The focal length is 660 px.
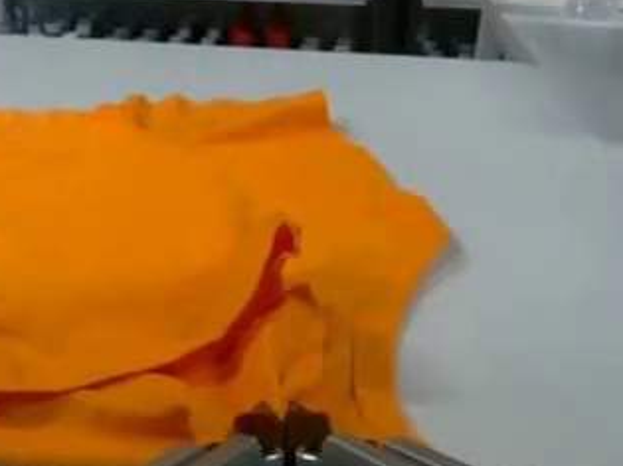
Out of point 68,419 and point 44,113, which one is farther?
point 44,113

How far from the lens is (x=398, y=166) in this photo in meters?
0.455

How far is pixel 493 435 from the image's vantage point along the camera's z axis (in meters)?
0.253

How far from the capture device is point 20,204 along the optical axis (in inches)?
14.81

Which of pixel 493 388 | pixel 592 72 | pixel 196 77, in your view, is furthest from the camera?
pixel 592 72

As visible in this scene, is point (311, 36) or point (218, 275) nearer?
point (218, 275)

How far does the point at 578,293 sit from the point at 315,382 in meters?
0.154

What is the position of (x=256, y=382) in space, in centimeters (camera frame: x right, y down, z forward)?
(-2.3, 6.1, 26.4)

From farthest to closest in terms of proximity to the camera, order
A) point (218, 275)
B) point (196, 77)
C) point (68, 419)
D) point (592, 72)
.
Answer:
1. point (592, 72)
2. point (196, 77)
3. point (218, 275)
4. point (68, 419)

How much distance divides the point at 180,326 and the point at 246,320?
0.029 meters

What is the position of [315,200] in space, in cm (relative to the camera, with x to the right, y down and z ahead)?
(0.1, -1.9, 39.4)

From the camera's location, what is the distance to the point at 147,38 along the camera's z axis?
1.466 meters

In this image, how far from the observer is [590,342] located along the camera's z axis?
306mm

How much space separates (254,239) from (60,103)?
10.65 inches

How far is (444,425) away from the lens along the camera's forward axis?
25.6 cm

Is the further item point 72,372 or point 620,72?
point 620,72

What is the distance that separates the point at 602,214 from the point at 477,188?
0.075 m

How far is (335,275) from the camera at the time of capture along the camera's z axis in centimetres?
32.5

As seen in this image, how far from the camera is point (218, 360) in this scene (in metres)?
0.265

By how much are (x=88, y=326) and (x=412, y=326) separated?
0.149 metres

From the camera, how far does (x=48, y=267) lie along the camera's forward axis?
32.2 cm

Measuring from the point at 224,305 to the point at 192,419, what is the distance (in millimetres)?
60

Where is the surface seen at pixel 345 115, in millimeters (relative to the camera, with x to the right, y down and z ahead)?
(25, -92, 529)
